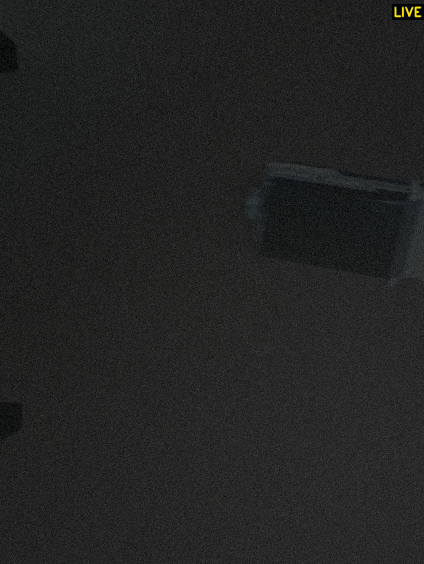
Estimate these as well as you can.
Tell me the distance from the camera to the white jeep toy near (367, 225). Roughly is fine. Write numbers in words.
Twenty-eight centimetres
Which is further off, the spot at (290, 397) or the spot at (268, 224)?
The spot at (290, 397)
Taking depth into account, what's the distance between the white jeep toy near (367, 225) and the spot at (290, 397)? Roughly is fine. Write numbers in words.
Fourteen centimetres
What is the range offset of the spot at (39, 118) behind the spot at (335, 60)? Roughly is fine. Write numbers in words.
Five centimetres
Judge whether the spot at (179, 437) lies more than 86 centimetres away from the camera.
No
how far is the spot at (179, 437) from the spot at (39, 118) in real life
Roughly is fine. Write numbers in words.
Twenty-four centimetres
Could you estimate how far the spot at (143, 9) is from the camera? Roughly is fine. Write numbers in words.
Thirty-two centimetres
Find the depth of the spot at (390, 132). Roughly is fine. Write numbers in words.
Thirty-one centimetres
